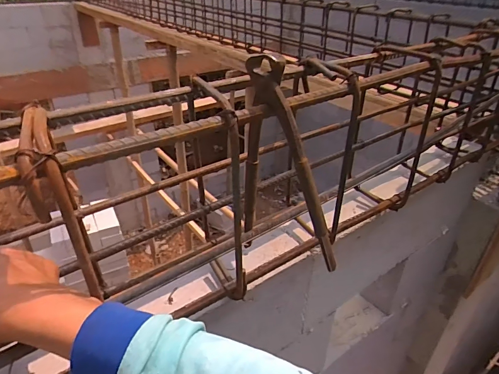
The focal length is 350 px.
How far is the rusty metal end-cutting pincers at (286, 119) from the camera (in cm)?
32.9
